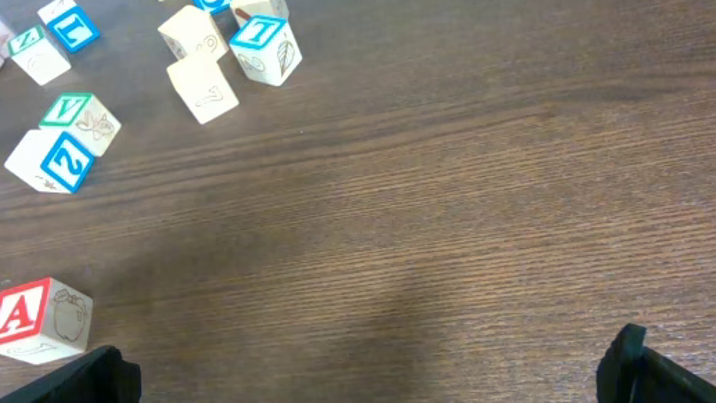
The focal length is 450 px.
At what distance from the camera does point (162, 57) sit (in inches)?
13.97

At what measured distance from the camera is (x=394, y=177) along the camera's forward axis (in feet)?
0.79

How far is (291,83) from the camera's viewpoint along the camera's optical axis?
301 millimetres

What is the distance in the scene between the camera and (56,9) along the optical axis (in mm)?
376

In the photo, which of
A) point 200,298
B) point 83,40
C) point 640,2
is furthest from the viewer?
point 83,40

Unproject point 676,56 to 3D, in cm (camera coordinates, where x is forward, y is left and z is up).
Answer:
(24.4, -17.0, 7.7)

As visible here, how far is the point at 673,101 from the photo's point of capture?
22.9 cm

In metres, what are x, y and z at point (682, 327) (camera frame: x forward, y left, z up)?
(0.172, -0.123, -0.048)

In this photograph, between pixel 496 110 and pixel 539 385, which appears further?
pixel 496 110

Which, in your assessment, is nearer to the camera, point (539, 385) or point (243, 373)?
point (539, 385)

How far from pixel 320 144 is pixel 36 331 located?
0.17 metres

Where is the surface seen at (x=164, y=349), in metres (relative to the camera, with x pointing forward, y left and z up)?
(0.214, 0.094, -0.072)

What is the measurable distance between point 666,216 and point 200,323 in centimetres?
21.9

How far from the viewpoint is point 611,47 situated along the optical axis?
0.26 m

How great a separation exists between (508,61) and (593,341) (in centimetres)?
16.5

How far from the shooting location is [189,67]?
0.28m

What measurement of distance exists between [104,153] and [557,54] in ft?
0.98

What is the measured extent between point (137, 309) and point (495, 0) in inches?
11.38

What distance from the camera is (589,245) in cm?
19.8

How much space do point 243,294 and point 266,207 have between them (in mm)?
51

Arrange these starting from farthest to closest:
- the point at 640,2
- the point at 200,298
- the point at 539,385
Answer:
the point at 640,2 > the point at 200,298 > the point at 539,385

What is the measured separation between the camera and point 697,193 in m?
0.20
